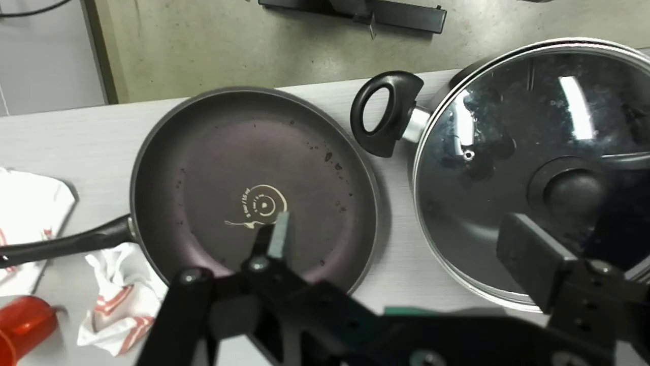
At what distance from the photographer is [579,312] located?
9.0 centimetres

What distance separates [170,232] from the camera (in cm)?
51.7

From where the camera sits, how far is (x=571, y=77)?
319 mm

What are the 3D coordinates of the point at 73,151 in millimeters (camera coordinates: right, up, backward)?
(-358, 47, -528)

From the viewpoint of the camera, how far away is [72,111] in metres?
0.513

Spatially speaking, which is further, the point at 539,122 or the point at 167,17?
the point at 167,17

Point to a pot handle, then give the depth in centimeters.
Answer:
(399, 112), 34.9 centimeters

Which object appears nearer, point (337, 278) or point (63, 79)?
point (337, 278)

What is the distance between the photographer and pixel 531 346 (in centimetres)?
8.5

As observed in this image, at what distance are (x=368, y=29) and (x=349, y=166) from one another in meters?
0.985

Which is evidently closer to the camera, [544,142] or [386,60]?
[544,142]

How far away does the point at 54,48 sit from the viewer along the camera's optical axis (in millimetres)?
1171

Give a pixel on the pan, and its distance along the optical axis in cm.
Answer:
(254,187), 50.5 cm

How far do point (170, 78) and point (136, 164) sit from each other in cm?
111.6

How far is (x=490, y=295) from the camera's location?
374 mm

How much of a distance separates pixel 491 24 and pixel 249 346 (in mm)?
1217

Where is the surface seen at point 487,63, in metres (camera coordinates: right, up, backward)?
(0.142, 0.106, -0.328)

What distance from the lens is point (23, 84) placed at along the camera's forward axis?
109.1cm

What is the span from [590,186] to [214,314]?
30.9 centimetres
